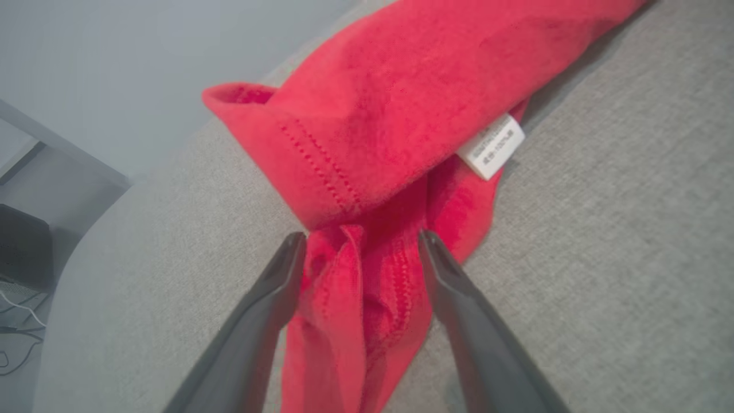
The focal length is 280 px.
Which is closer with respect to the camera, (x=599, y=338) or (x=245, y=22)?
(x=599, y=338)

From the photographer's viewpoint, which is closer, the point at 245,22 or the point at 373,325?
the point at 373,325

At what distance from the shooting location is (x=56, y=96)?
1.267ft

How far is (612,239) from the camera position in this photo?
10.1 centimetres

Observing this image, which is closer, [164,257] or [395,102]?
[395,102]

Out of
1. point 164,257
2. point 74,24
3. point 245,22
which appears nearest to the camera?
point 164,257

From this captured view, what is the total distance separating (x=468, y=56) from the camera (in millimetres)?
101

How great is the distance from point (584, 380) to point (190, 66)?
59.2 cm

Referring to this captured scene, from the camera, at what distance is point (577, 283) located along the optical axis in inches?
3.87

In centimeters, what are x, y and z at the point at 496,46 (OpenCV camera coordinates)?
(4.9, -5.8, 10.4)

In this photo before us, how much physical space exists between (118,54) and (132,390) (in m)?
0.47

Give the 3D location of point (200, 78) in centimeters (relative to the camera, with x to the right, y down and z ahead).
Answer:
(-28.3, -21.2, 48.5)

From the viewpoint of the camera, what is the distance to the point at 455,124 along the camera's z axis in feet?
0.33

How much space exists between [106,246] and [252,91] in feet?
0.78

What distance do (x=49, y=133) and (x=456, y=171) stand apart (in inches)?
24.69

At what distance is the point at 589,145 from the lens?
11.9cm

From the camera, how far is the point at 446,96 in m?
0.10

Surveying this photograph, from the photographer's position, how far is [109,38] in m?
0.38

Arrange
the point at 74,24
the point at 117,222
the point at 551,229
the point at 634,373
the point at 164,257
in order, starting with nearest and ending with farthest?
the point at 634,373 → the point at 551,229 → the point at 164,257 → the point at 117,222 → the point at 74,24

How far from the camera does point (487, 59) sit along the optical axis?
103 millimetres

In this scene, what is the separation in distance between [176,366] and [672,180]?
238 mm

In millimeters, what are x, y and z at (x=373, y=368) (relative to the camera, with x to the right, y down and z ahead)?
(3, 60, 100)

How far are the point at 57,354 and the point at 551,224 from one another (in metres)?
0.34
